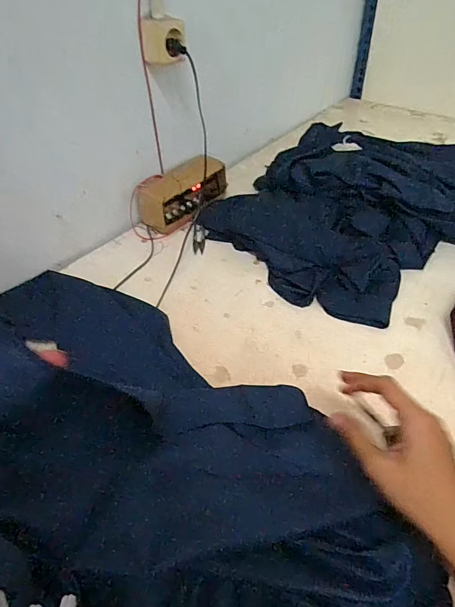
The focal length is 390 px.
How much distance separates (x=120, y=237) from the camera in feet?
2.437

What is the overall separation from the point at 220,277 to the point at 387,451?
0.413 meters

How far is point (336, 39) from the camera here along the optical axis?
1062 mm

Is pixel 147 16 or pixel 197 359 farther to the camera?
pixel 147 16

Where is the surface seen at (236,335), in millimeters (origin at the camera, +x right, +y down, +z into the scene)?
(13, 48, 579)

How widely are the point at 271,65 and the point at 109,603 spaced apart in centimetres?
111.7

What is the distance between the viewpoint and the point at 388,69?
3.554 feet

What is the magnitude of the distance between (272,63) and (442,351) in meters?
0.845

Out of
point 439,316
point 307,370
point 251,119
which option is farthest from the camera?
point 251,119

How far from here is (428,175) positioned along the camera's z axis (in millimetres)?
743

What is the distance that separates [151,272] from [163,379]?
0.277 metres

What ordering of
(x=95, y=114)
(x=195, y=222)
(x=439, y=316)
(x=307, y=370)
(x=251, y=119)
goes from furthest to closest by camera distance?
(x=251, y=119) > (x=195, y=222) > (x=95, y=114) > (x=439, y=316) > (x=307, y=370)

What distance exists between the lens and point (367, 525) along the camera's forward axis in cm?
34.8

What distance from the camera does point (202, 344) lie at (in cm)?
56.8

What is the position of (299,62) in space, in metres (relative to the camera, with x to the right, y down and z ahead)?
(0.191, -0.640, 1.038)

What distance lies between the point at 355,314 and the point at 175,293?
0.286 metres

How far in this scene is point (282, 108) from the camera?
3.485 ft

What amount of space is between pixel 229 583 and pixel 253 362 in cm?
26.1

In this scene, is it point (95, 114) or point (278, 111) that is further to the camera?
point (278, 111)

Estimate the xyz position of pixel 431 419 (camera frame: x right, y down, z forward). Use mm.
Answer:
(167, 95, 321)

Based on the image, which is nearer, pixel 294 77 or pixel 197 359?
pixel 197 359

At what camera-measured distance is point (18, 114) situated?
0.560m

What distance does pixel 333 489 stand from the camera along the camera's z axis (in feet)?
1.223
